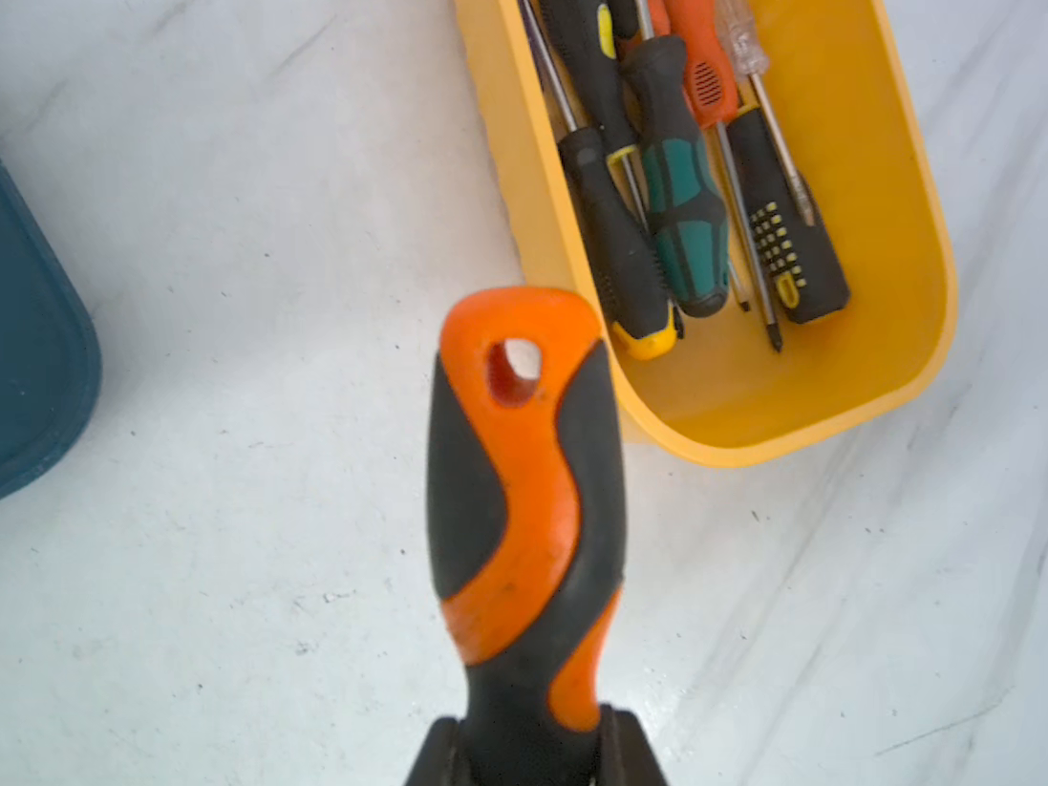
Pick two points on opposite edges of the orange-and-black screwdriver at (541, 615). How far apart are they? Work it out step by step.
Actual size ≈ 1.9 cm
Edge pixels: (443, 615), (610, 615)
Apparent size = 610 − 443 = 167 px
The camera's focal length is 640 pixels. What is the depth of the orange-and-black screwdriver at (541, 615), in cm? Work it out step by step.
Distance = focal length × actual size / apparent size = 640 × 1.9 / 167 = 7.3 cm
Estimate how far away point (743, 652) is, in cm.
26.7
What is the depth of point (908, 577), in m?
0.305
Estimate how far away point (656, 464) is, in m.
0.261
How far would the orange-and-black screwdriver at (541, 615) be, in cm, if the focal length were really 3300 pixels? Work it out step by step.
Distance = focal length × actual size / apparent size = 3300 × 1.9 / 167 = 37.5 cm
